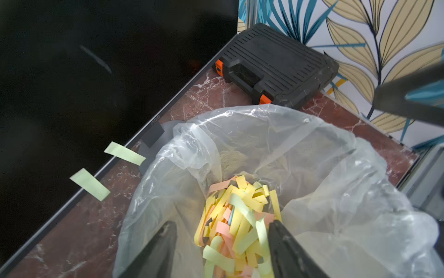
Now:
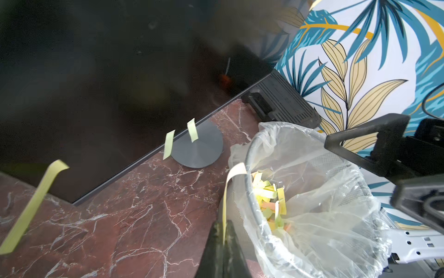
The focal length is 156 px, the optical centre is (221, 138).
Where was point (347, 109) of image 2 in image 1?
[375, 34]
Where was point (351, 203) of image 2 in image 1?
[368, 225]
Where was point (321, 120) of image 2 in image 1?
[338, 65]
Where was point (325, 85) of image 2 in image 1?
[330, 14]
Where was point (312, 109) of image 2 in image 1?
[321, 55]
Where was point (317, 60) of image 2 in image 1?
out of view
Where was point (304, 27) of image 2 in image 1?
out of view
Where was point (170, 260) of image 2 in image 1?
out of view
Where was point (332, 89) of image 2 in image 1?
[342, 14]
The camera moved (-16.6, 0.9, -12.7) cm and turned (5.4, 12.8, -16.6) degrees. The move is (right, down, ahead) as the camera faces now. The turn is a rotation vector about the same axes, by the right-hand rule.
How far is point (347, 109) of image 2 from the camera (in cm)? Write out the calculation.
Same point in image 1: (375, 34)
Lens distortion: small, but non-square pixels can throw off triangulation
Depth by eye ≈ 63.3 cm
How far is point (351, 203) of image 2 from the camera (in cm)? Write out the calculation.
Same point in image 1: (368, 225)
Lens distortion: small, but non-square pixels can throw off triangulation
Depth by eye ≈ 28.5 cm
